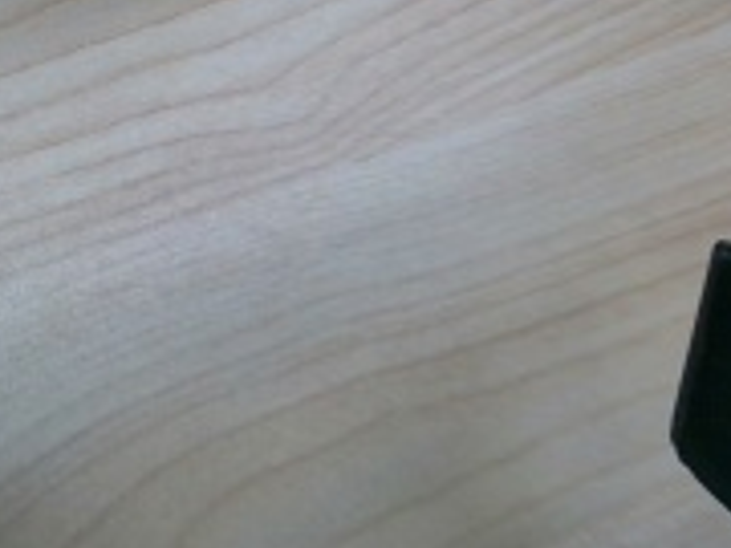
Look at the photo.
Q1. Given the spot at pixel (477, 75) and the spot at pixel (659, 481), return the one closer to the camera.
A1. The spot at pixel (659, 481).

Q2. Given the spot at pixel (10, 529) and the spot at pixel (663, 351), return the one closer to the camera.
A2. The spot at pixel (10, 529).

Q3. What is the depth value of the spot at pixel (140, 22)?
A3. Roughly 145 mm.

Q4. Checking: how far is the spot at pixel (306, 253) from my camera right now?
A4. Roughly 132 mm.

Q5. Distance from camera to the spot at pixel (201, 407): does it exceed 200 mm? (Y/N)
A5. N.

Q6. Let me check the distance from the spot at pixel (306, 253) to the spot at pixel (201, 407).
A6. Roughly 29 mm.

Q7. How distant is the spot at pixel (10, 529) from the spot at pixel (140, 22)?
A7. Roughly 85 mm.

